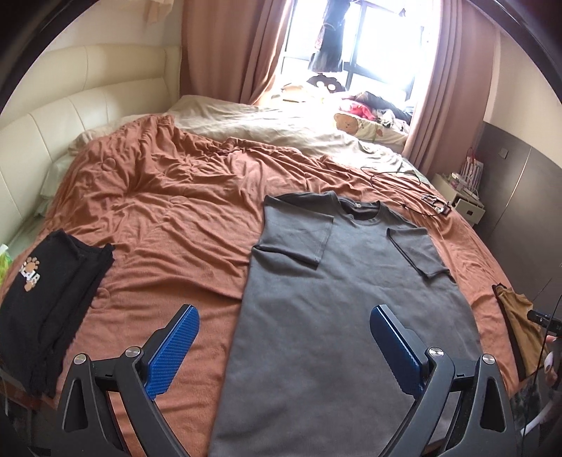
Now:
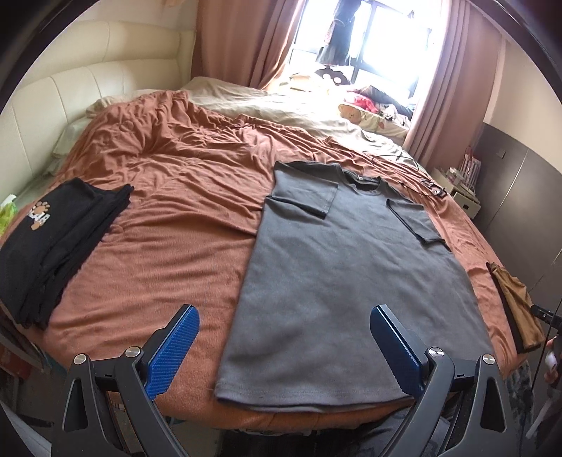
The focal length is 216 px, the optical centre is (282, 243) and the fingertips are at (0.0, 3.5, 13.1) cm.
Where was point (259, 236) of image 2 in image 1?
[244, 302]
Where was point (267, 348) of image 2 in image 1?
[253, 425]
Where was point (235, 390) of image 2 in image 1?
out of view
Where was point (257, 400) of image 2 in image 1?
out of view
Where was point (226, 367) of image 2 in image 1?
[216, 444]
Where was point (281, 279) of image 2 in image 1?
[267, 353]
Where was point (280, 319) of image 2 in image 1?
[265, 398]
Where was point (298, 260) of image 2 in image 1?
[286, 328]
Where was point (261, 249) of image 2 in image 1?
[246, 319]
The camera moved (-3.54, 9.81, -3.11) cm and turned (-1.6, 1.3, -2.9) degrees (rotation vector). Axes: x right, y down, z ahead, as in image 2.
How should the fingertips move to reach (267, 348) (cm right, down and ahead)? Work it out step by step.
In image 1: (253, 425)
Lens distortion: too large to triangulate
Depth ≈ 23.6 cm
Right of the camera ≈ -1.8 cm
Down from the camera ≈ 12.5 cm
From the fingertips = (right, down, depth) − fingertips = (-1.8, 12.5, 23.6) − (0.0, 3.5, 13.1) = (-1.8, 9.0, 10.5) cm
Would closing now pinch that exact spot? no
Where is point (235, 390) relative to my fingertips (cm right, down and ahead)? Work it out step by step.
In image 1: out of view, so can't triangulate
Depth ≈ 18.8 cm
Right of the camera ≈ -5.0 cm
Down from the camera ≈ 15.6 cm
From the fingertips = (right, down, depth) − fingertips = (-5.0, 15.6, 18.8) − (0.0, 3.5, 13.1) = (-5.0, 12.1, 5.7) cm
Would closing now pinch that exact spot? no
